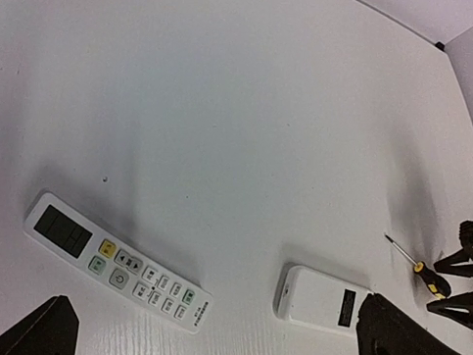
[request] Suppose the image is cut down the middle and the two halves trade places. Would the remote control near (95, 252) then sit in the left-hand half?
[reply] No
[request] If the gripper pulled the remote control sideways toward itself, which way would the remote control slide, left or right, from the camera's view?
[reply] Right
